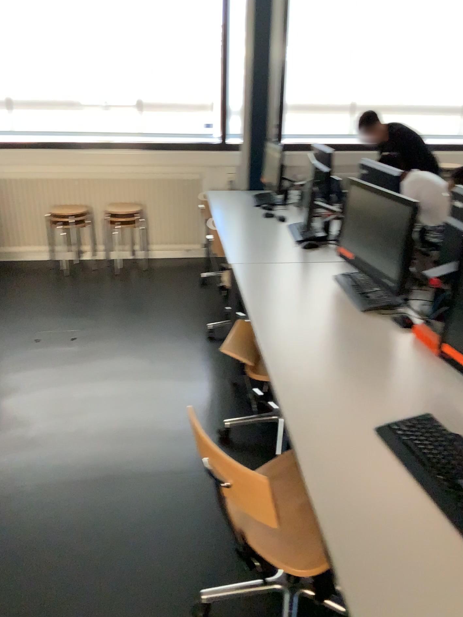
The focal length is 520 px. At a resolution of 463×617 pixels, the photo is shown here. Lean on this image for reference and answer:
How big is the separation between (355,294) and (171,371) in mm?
1298

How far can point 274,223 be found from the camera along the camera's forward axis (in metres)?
3.69

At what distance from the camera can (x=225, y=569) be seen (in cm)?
186

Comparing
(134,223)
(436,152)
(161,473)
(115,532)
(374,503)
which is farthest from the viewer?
(134,223)

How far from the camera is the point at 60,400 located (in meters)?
2.85

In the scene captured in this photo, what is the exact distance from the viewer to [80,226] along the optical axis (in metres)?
4.80

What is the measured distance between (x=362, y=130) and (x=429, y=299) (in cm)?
260

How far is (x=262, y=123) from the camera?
4678 millimetres

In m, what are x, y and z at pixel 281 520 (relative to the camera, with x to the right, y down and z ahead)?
(0.14, 0.57, 1.42)

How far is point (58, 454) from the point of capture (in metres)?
2.43

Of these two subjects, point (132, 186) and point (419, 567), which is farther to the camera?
point (132, 186)

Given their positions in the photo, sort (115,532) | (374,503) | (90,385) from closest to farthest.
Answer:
(374,503), (115,532), (90,385)

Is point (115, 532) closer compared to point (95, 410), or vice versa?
point (115, 532)

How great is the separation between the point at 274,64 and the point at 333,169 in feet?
3.42

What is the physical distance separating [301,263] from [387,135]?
2039 millimetres

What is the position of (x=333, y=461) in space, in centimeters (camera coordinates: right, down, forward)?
(25, 38, 131)

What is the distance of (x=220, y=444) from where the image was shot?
2.55 m

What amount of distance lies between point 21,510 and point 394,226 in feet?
6.30

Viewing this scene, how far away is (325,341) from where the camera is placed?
6.38 ft

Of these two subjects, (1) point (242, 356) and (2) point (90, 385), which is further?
(2) point (90, 385)

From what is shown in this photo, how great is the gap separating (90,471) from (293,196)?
9.24 feet

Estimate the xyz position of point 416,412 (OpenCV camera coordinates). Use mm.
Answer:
(537, 302, 1521)

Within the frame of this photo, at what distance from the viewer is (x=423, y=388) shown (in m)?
1.65
